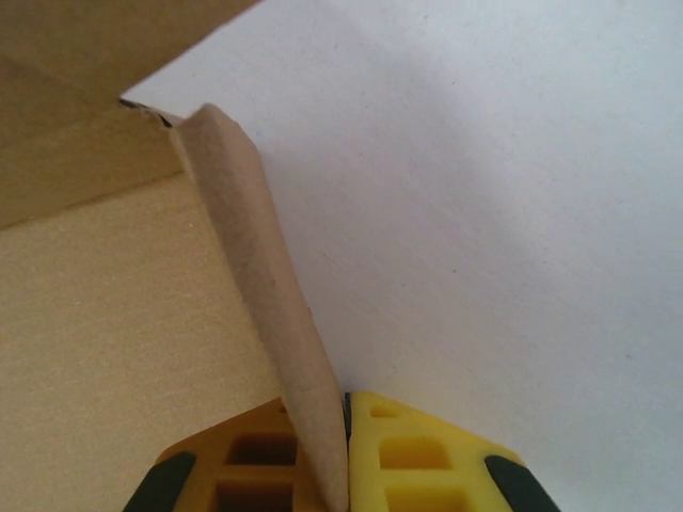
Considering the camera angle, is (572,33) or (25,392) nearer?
(572,33)

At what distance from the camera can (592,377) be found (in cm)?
8.3

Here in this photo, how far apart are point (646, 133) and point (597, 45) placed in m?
0.018

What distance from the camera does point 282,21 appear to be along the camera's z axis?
0.079 m

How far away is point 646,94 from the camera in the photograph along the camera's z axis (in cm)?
7.1

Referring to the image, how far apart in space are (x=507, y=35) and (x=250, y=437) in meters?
0.083

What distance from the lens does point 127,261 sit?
101 mm

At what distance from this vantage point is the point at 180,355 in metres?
0.102

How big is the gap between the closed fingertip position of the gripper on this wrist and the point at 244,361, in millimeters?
27

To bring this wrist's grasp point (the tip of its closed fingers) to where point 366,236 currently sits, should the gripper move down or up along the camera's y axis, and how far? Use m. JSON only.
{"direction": "up", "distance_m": 0.040}

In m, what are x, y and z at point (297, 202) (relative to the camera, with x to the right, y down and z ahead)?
(-0.010, -0.011, 0.086)

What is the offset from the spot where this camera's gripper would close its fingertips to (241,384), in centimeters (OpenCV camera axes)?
(-2.5, -0.5, 0.6)

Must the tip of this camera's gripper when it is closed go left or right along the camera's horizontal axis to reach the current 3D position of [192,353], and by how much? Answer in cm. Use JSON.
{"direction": "left", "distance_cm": 3.8}

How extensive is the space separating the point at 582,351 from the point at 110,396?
111mm

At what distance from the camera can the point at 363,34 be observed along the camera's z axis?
0.076 m

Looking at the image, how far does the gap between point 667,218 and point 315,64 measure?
0.231 ft

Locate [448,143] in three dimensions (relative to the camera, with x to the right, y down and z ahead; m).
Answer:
(0.020, -0.021, 0.078)

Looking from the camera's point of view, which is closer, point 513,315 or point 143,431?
point 513,315

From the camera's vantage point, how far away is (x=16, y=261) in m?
0.101

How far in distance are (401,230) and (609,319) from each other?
1.72 inches

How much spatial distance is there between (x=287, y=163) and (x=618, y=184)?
62 millimetres

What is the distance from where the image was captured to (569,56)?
72 millimetres

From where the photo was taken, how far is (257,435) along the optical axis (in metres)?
0.071

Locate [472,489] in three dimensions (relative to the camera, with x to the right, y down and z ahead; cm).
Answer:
(1.7, 3.2, 5.6)

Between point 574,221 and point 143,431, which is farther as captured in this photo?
point 143,431
